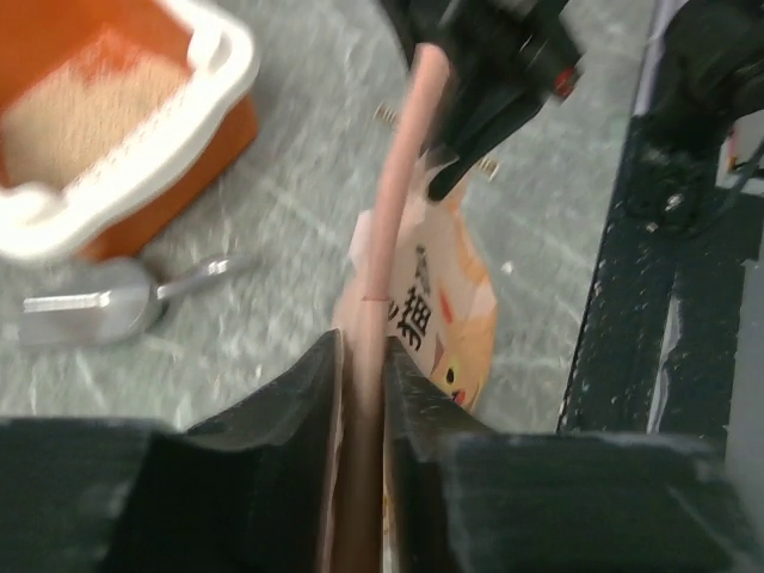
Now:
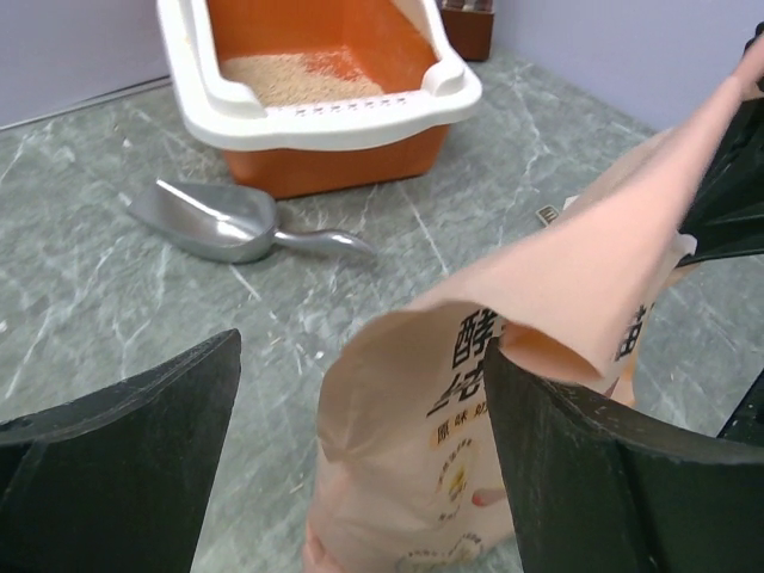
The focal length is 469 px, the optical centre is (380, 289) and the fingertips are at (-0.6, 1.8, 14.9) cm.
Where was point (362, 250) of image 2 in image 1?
[240, 264]
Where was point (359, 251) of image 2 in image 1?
[236, 267]
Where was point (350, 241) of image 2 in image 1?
[226, 264]
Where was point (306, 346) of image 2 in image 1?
[244, 369]
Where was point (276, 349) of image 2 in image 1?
[221, 387]
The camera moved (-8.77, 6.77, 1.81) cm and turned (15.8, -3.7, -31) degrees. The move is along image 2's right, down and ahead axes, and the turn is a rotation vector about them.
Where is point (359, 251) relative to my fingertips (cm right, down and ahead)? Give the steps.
Same point in image 1: (236, 267)
Lens distortion: small
Without the rotation = (236, 267) rotated by (-15.8, 3.7, 31) degrees = (264, 328)
Disparity in x = 264 − 359 = -95 px
Pixels from centre = 264 − 380 = -116 px
Depth = (focal length × move right − pixels from centre × move ahead) / disparity = (469 × (-8.77) − (-116) × 1.81) / (-95) = (-4113.13 − (-209.96)) / (-95) = -3903.17 / (-95) = 41.1 cm
Right of the camera = (x − centre x) × depth / focal length = (359 − 380) × 41.1 / 469 = -1.8 cm
Down from the camera = (y − centre y) × depth / focal length = (251 − 289) × 41.1 / 469 = -3.3 cm
Offset = (right, down, depth) − fingertips = (-1.8, -3.3, 41.1) − (-0.6, 1.8, 14.9) = (-1.2, -5.1, 26.2) cm
If I closed now, would that point be between the fingertips? no
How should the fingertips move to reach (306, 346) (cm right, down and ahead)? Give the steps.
Same point in image 1: (244, 369)
Lens distortion: small
Without the rotation = (244, 369) rotated by (-15.8, 3.7, 31) degrees = (210, 422)
Disparity in x = 210 − 306 = -96 px
Pixels from centre = 210 − 380 = -170 px
Depth = (focal length × move right − pixels from centre × move ahead) / disparity = (469 × (-8.77) − (-170) × 1.81) / (-96) = (-4113.13 − (-307.7)) / (-96) = -3805.43 / (-96) = 39.6 cm
Right of the camera = (x − centre x) × depth / focal length = (306 − 380) × 39.6 / 469 = -6.2 cm
Down from the camera = (y − centre y) × depth / focal length = (346 − 289) × 39.6 / 469 = 4.8 cm
Offset = (right, down, depth) − fingertips = (-6.2, 4.8, 39.6) − (-0.6, 1.8, 14.9) = (-5.6, 3.0, 24.7) cm
If I closed now, would that point be between the fingertips? no
